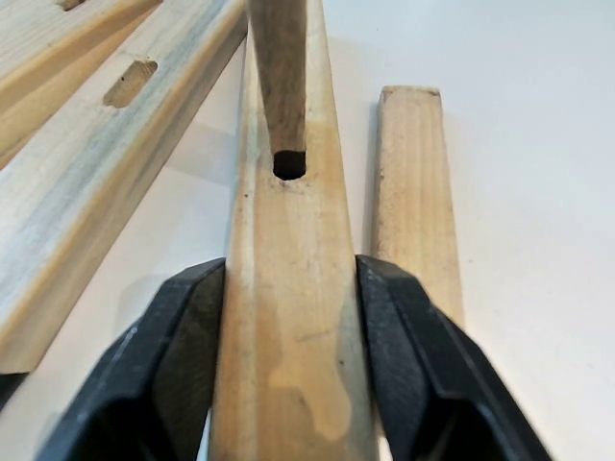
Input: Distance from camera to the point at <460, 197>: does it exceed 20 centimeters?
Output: No.
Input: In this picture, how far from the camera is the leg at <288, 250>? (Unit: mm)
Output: Estimated at 92 millimeters.
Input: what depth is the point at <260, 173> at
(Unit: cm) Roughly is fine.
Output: Looks like 11 centimeters.
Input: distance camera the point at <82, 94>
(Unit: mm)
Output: Somewhere near 118 millimeters.
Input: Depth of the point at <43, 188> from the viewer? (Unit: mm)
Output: The depth is 97 millimeters.
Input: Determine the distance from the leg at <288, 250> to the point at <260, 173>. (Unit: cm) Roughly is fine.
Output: Best guess: 3 centimeters.
